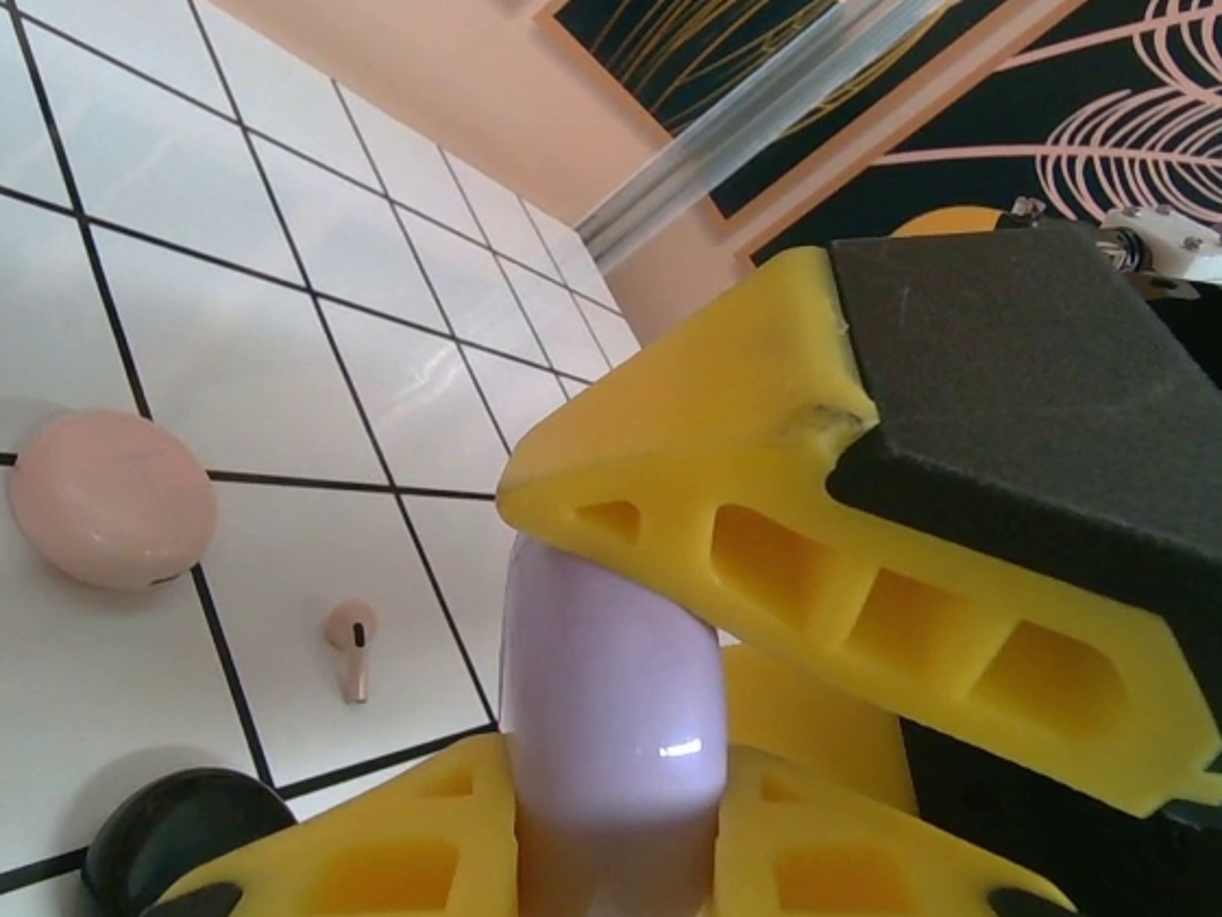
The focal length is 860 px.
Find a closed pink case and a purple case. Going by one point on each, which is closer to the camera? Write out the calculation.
Closed pink case: pixel (112, 495), depth ≈ 21.2 cm
Purple case: pixel (611, 746), depth ≈ 7.2 cm
Comparison: 7.2 < 21.2
Answer: purple case
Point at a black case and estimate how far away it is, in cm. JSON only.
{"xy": [170, 833], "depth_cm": 17.9}
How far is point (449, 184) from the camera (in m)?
0.580
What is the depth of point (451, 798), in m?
0.076
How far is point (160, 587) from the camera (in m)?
0.231
